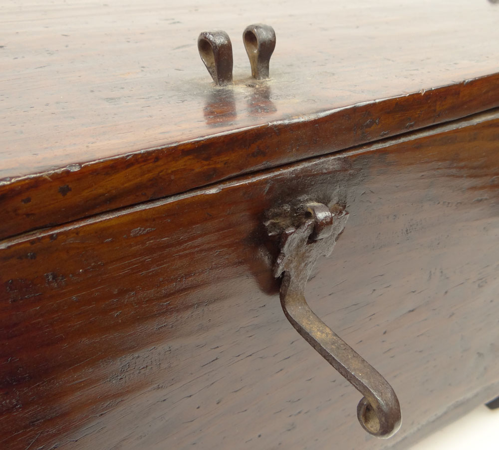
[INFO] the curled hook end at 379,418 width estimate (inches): 0.6
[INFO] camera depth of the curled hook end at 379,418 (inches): 9.9
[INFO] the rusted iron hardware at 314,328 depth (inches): 10.4
